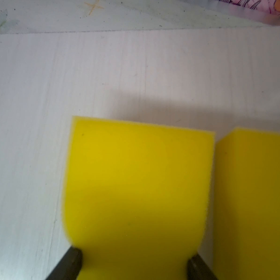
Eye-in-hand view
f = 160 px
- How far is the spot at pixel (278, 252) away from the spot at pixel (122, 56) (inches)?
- 6.2 inches
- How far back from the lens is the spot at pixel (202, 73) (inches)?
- 5.3 inches
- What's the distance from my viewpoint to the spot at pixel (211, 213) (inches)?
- 4.2 inches
